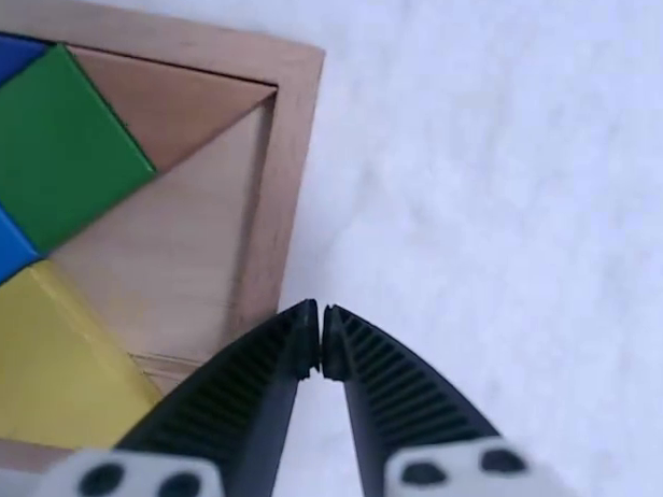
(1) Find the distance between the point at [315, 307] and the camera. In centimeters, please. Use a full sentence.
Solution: From the lens, the point at [315, 307] is about 13.0 cm away.
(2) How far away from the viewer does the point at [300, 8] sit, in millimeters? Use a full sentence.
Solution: The camera sees the point at [300, 8] at a depth of 124 mm.
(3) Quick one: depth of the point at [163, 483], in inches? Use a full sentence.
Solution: From where the picture was taken, the point at [163, 483] is about 2.9 in away.
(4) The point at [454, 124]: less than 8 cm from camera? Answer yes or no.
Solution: no
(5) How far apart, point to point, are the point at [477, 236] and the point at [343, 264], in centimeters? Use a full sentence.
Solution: Measured in 3D, the distance from the point at [477, 236] to the point at [343, 264] is 3.9 cm.
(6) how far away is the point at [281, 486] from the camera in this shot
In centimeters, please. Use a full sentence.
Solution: In camera coordinates, the point at [281, 486] has a depth of 15.2 cm.
